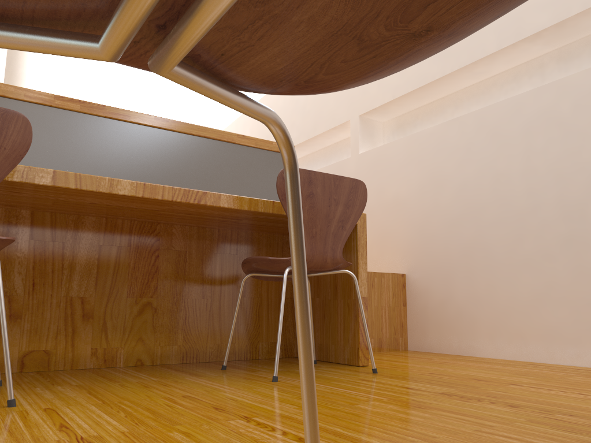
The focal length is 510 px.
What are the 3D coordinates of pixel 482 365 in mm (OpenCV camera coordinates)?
(742, 575, 2038)

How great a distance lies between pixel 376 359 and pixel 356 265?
503mm

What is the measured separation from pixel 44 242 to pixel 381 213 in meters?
1.89

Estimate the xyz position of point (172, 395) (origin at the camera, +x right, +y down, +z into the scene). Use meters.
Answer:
(-0.31, 0.44, 1.31)

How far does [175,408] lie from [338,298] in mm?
1082

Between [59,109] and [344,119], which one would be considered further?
[344,119]

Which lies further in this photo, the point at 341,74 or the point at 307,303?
the point at 307,303

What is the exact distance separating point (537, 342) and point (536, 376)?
0.53 meters

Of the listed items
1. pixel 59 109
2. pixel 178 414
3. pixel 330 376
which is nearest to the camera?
pixel 178 414

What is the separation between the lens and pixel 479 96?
2828 mm

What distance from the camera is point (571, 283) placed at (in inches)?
82.4

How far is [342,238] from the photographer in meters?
1.82

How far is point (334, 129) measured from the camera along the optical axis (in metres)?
3.61

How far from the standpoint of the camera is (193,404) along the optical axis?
118cm

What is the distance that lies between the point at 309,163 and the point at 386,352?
1.92m

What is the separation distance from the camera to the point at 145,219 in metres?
1.98

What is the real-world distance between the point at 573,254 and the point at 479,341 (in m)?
0.61

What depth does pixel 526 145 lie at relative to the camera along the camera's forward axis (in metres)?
2.32

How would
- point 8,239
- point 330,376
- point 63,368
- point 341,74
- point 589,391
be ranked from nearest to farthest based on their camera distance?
point 341,74, point 8,239, point 589,391, point 330,376, point 63,368

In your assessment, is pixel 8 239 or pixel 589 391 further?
pixel 589 391

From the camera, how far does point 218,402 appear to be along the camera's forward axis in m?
1.21

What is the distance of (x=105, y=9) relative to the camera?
0.77ft

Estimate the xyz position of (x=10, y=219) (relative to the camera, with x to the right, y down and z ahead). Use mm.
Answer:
(-990, -8, 1782)
